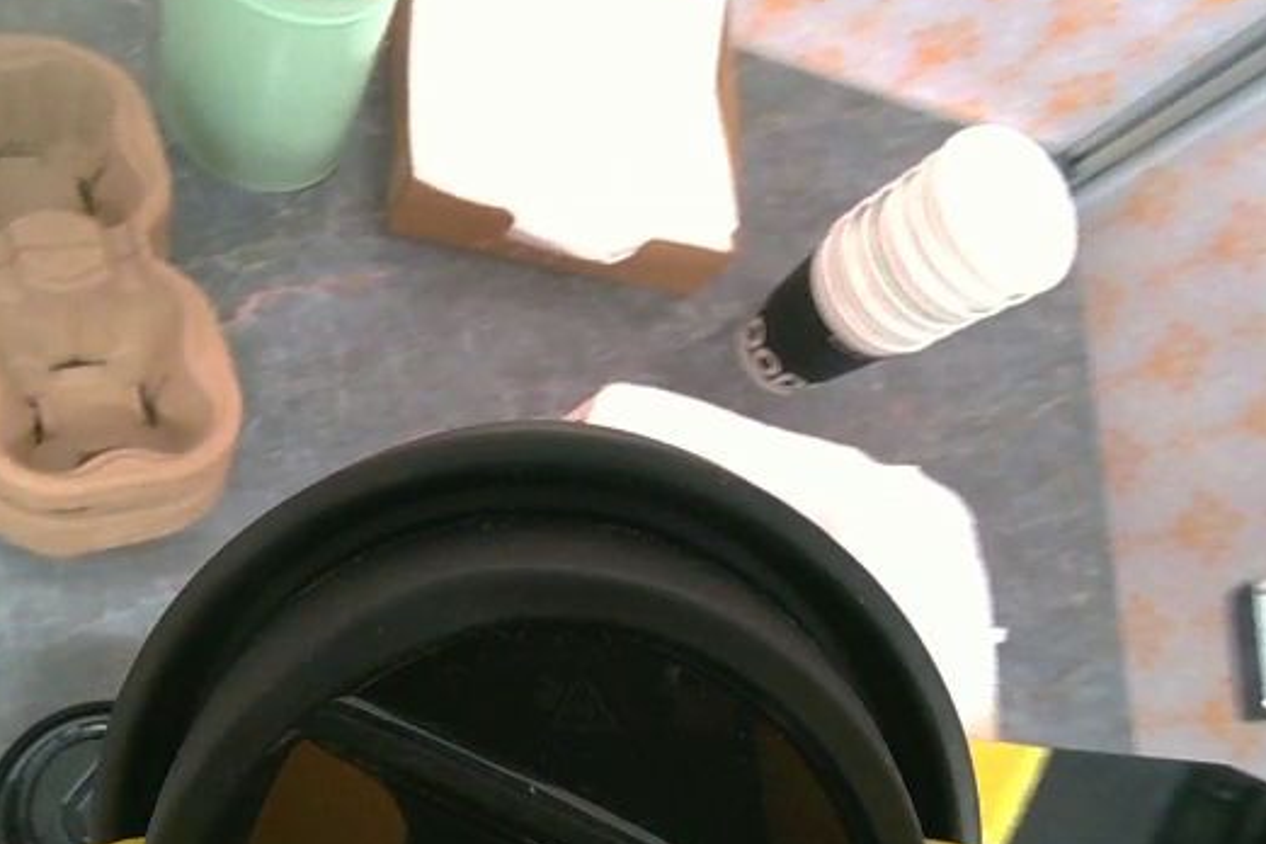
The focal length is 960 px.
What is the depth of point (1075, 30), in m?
0.704
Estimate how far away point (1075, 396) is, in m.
0.749
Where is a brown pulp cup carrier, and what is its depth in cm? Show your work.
Location: (83, 362)
Edge pixels: (1, 38), (127, 541)
Size in the image = √((127 - 1)² + (541 - 38)²) = 519 px
Real size ≈ 22.1 cm
Distance = focal length × real size / size in the image = 960 × 22.1 / 519 = 40.9 cm
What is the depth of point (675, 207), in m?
0.574
